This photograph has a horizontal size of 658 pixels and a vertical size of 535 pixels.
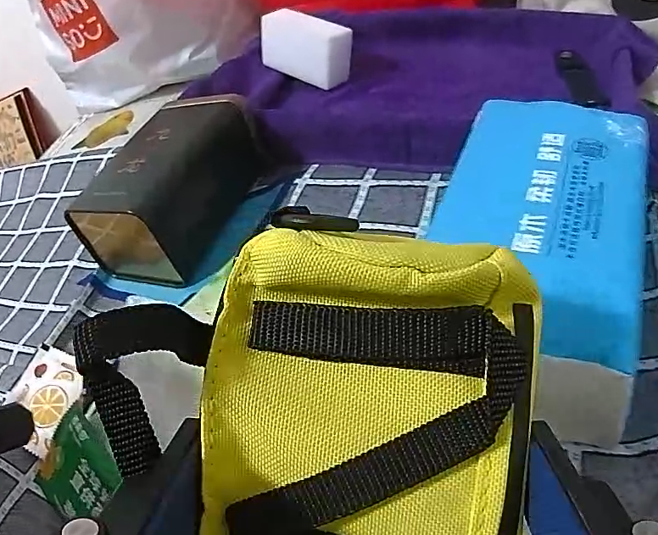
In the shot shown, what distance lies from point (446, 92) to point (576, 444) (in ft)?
0.942

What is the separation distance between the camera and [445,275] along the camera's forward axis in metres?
0.099

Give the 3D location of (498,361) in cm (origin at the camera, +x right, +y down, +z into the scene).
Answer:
(3.3, 1.8, 9.7)

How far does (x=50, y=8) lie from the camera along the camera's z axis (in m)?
0.464

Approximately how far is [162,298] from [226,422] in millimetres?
221

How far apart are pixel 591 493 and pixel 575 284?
0.322 feet

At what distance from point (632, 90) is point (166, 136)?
0.979 feet

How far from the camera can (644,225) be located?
0.173m

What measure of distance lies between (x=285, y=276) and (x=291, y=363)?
17mm

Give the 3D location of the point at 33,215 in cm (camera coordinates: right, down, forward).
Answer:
(-27.9, -5.1, 43.6)

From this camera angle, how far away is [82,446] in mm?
214

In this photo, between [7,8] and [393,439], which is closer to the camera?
[393,439]

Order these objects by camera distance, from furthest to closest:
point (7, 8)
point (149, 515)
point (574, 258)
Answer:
1. point (7, 8)
2. point (574, 258)
3. point (149, 515)

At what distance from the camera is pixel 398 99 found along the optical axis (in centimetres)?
38.6

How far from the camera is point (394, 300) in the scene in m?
0.101

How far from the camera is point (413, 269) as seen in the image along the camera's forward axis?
10.0 centimetres

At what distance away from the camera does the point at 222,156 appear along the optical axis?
320 millimetres

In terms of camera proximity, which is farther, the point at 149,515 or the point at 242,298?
the point at 242,298

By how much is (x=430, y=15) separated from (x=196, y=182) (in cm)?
28.4

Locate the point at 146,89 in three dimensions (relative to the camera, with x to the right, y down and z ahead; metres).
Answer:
(-0.208, -0.201, 0.542)

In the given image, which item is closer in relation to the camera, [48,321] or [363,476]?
[363,476]

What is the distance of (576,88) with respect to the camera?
34.3 cm

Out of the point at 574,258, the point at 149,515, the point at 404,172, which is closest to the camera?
the point at 149,515
